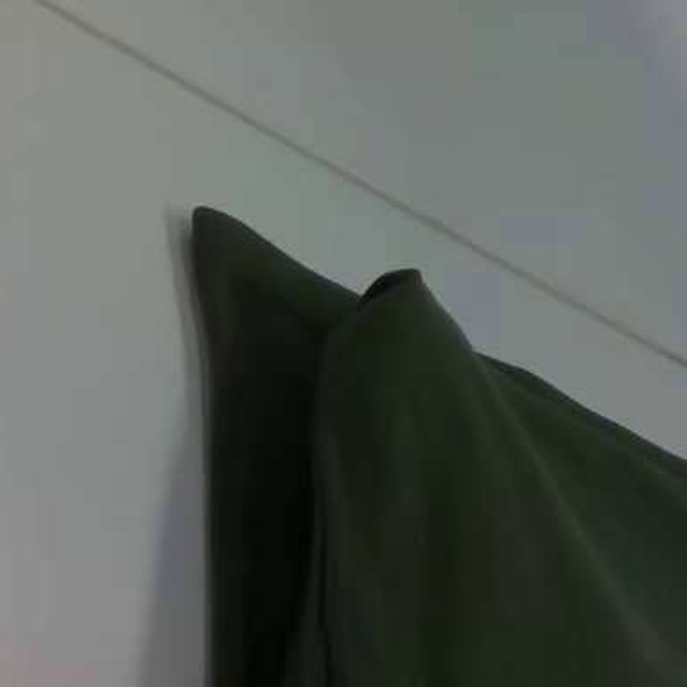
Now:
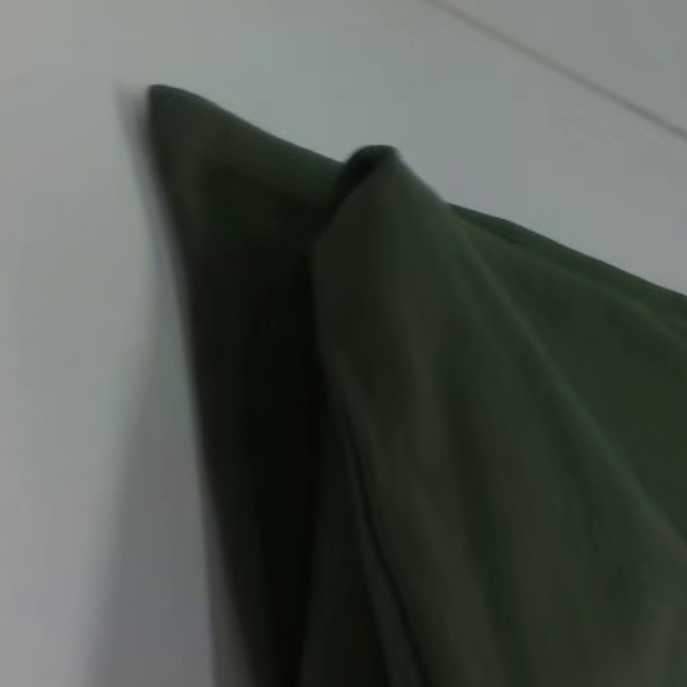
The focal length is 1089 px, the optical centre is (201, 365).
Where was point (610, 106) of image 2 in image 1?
[643, 354]
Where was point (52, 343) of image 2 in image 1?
[45, 624]
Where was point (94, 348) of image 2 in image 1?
[90, 630]
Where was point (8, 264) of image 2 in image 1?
[4, 532]
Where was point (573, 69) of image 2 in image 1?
[604, 315]
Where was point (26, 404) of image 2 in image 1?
out of view
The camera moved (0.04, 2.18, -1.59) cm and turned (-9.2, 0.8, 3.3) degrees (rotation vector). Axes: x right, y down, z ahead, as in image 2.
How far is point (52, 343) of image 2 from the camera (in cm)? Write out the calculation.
Match in image 1: (45, 624)
Lens distortion: small
Without the rotation = (45, 624) rotated by (9.2, -0.8, -3.3) degrees = (43, 454)
Parallax in y = 454 - 343 = 111 px
Pixels from centre = 454 - 365 = 89 px
Depth = (focal length × move down - pixels from centre × move ahead) / parallax = (1089 × 2.18 - 89 × (-1.59)) / 111 = (2374.02 - (-141.51)) / 111 = 2515.53 / 111 = 22.7 cm
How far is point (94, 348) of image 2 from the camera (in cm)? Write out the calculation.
Match in image 1: (90, 630)
Lens distortion: small
Without the rotation = (90, 630) rotated by (9.2, -0.8, -3.3) degrees = (88, 457)
Parallax in y = 457 - 348 = 109 px
Pixels from centre = 457 - 365 = 92 px
Depth = (focal length × move down - pixels from centre × move ahead) / parallax = (1089 × 2.18 - 92 × (-1.59)) / 109 = (2374.02 - (-146.28)) / 109 = 2520.3 / 109 = 23.1 cm
